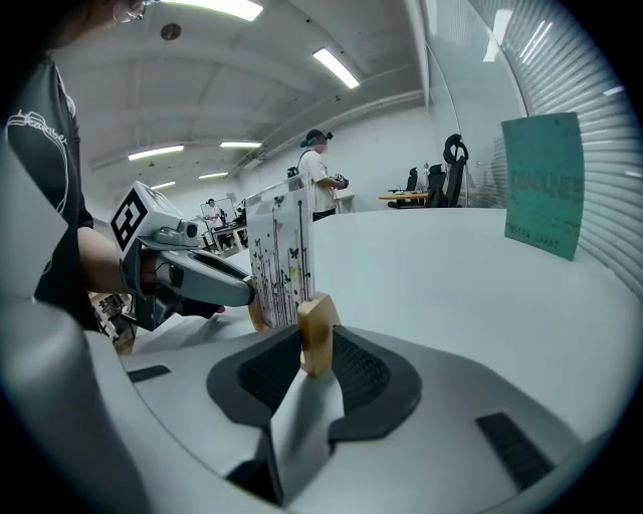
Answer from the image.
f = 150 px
(1) Compute the depth of the card at (277, 259) in camera coordinates.
A) 0.12 m B) 0.26 m
Solution: A
(2) Distance from camera: which is greater, point (212, 130) or point (216, 292)?
A) point (212, 130) B) point (216, 292)
Solution: A
(3) What's the range from the camera to point (247, 177)?
A) 4.27 m B) 6.31 m
Solution: B
(4) farther from camera: point (365, 147) than point (361, 298)?
A) Yes B) No
Solution: A
(5) Is point (412, 175) in front of point (421, 281), as seen from the camera?
A) No B) Yes
Solution: A
(6) Kindly provide the distance between point (212, 130) and the card at (277, 259).
A) 5.58 m B) 8.01 m C) 11.50 m D) 16.51 m
Solution: A
